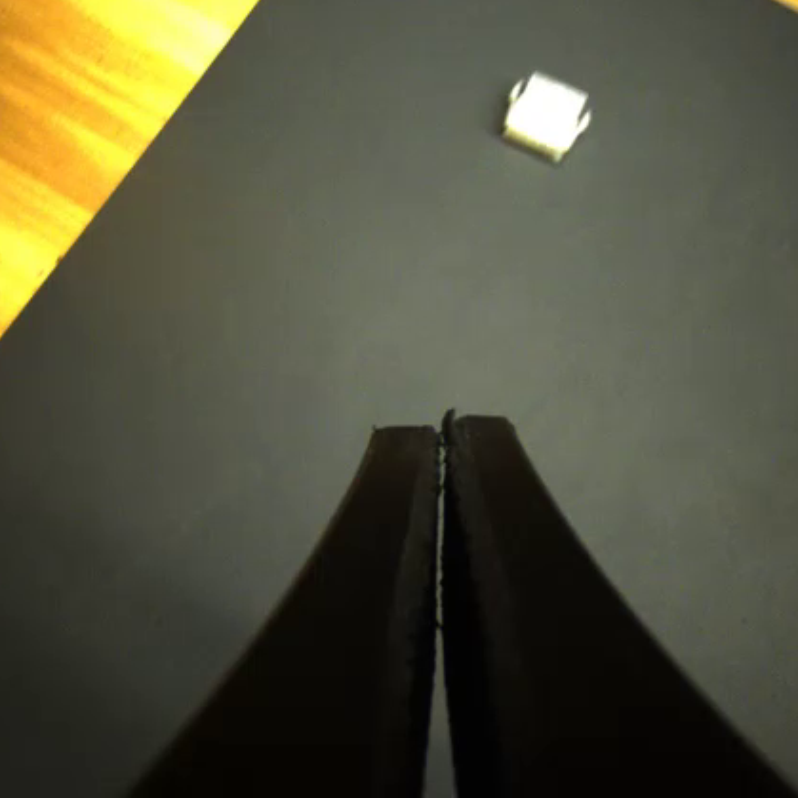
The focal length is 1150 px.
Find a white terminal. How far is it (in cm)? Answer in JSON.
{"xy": [547, 117], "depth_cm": 36.0}
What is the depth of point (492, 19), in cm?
39.0
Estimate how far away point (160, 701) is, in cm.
30.7
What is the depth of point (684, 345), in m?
0.359
